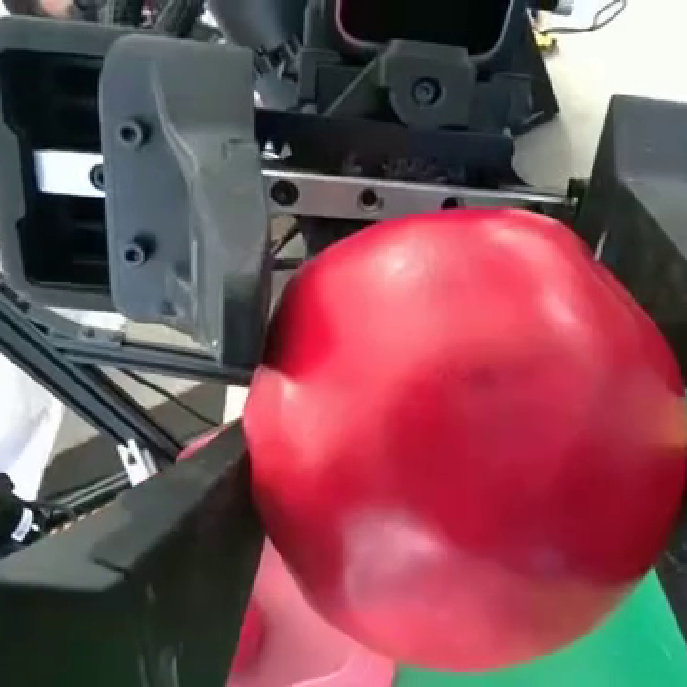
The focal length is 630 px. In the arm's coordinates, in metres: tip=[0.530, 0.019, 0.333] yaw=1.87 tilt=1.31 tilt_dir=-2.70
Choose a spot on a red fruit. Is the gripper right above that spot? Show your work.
Red fruit: at (472, 439)
Spot straight below the gripper: (434, 448)
Gap right in the picture ~ 0.013 m
Gap up in the picture ~ -0.022 m
Picture right, in the arm's axes = (cos(yaw), sin(yaw)) = (cos(1.87), sin(1.87)) = (-0.295, 0.956)
Picture up, in the arm's axes = (-sin(yaw), cos(yaw)) = (-0.956, -0.295)
Move = gap right * picture right + gap up * picture up = 0.013 * (-0.295, 0.956) + (-0.022) * (-0.956, -0.295) = (0.017, 0.019) m
Goal = tip + move = (0.530, 0.019) + (0.017, 0.019) = (0.547, 0.038) m
Length of the move = sqrt(0.017**2 + 0.019**2) = 0.025 m
Lined up (within 0.02 m)? 0.025 >= 0.02, so no
